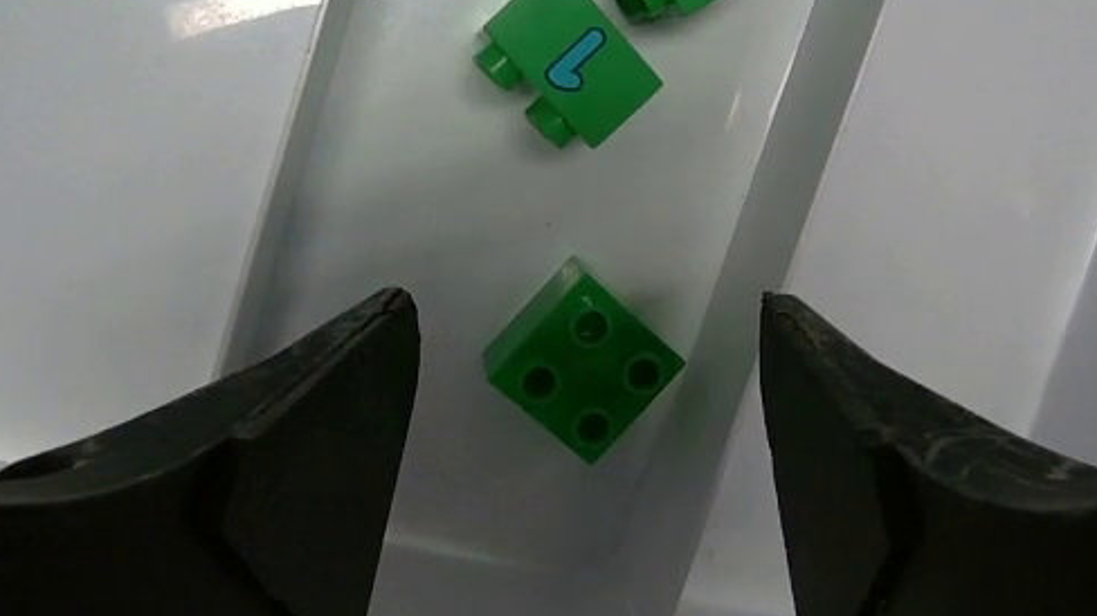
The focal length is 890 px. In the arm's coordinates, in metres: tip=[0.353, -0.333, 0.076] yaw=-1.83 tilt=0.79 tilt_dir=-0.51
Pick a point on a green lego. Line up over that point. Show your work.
Green lego: at (576, 360)
Where the gripper would land: (535, 255)
Offset right in the picture ~ 0.005 m
Offset up in the picture ~ -0.019 m
Picture right, in the arm's axes = (cos(yaw), sin(yaw)) = (cos(-1.83), sin(-1.83)) = (-0.256, -0.967)
Picture up, in the arm's axes = (-sin(yaw), cos(yaw)) = (0.967, -0.256)
Move = offset right * picture right + offset up * picture up = 0.005 * (-0.256, -0.967) + (-0.019) * (0.967, -0.256) = (-0.020, 0.000) m
Target = tip + move = (0.353, -0.333) + (-0.020, 0.000) = (0.333, -0.333) m
Length of the move = sqrt((-0.020)**2 + 0.000**2) = 0.02000 m
Lined up already (within 0.02 m)? 0.02000 >= 0.02, so no
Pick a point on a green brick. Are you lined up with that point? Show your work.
Green brick: at (556, 46)
Where the gripper would land: (535, 255)
Offset right in the picture ~ -0.001 m
Offset up in the picture ~ 0.045 m
Picture right, in the arm's axes = (cos(yaw), sin(yaw)) = (cos(-1.83), sin(-1.83)) = (-0.256, -0.967)
Picture up, in the arm's axes = (-sin(yaw), cos(yaw)) = (0.967, -0.256)
Move = offset right * picture right + offset up * picture up = -0.001 * (-0.256, -0.967) + 0.045 * (0.967, -0.256) = (0.044, -0.011) m
Target = tip + move = (0.353, -0.333) + (0.044, -0.011) = (0.397, -0.344) m
Length of the move = sqrt(0.044**2 + (-0.011)**2) = 0.045 m
Lined up (within 0.02 m)? 0.045 >= 0.02, so no
